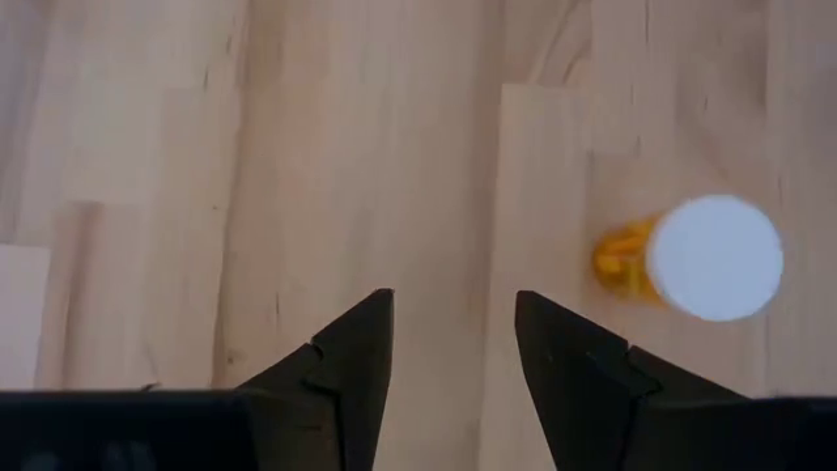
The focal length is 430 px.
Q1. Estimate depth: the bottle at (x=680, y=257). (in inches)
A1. ~6.0 in

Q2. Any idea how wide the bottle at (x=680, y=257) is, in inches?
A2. ~1.6 in

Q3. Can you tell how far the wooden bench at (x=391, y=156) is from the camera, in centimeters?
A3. ~22.3 cm

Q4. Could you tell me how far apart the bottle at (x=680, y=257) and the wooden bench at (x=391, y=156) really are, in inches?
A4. ~5.5 in

